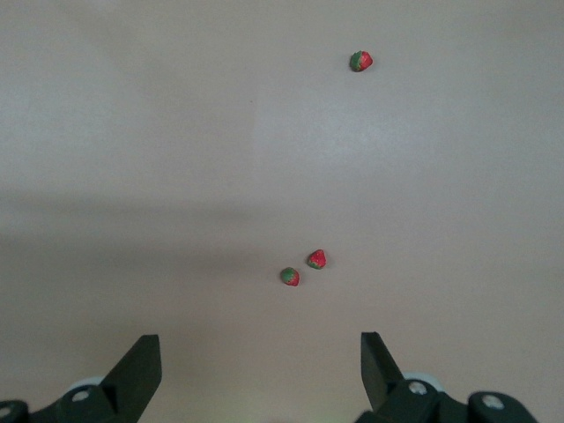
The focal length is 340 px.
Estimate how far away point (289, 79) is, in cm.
60.7
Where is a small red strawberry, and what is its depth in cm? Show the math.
Pixel: (361, 59)
Edges: (351, 67), (369, 55)
Size in the image = √((369 - 351)² + (67 - 55)²) = 22 px
True size ≈ 3.6 cm
Depth = focal length · true size / size in the image = 340 · 3.6 / 22 = 55.6 cm
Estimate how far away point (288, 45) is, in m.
0.60
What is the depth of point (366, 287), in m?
0.67
